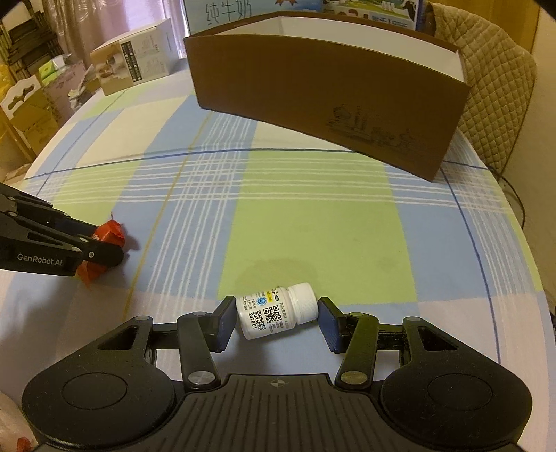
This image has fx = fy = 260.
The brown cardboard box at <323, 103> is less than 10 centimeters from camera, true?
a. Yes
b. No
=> b
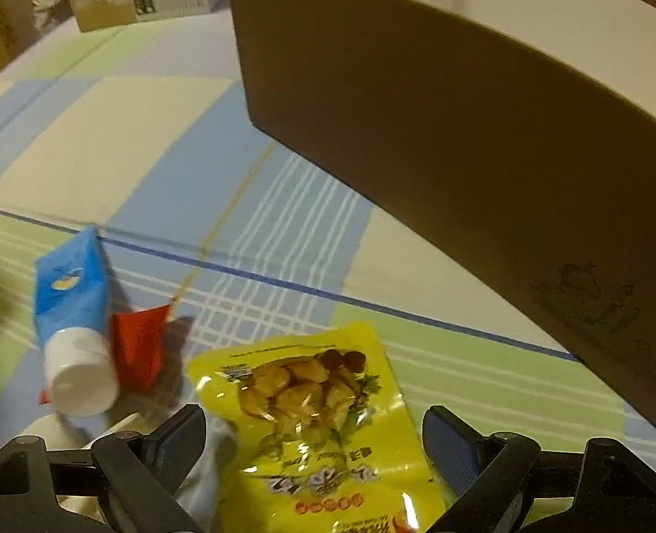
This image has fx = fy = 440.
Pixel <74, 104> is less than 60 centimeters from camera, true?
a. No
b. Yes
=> b
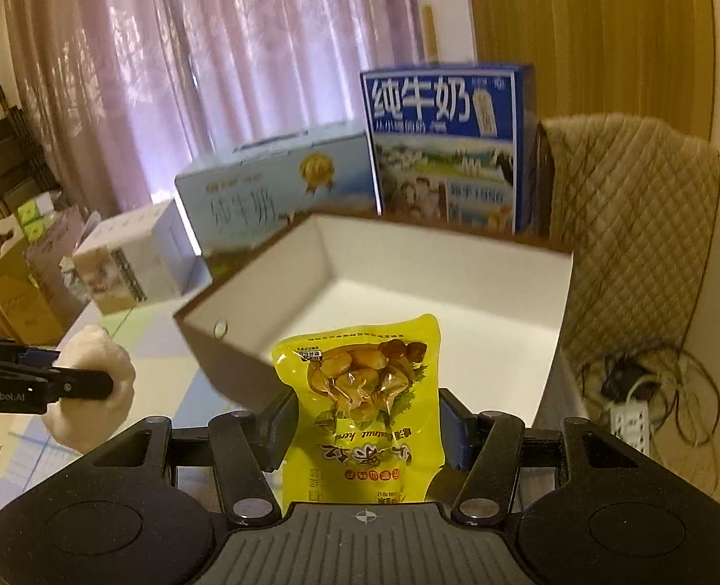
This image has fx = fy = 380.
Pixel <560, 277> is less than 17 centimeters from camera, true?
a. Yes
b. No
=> b
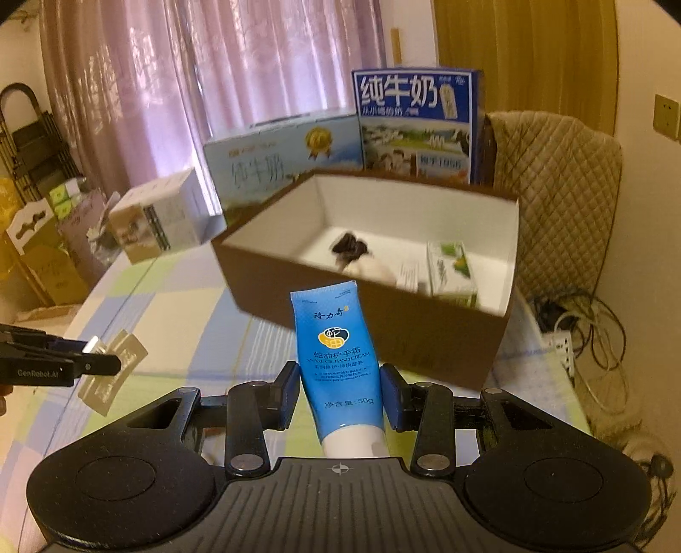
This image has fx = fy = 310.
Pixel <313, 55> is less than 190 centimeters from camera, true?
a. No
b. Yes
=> b
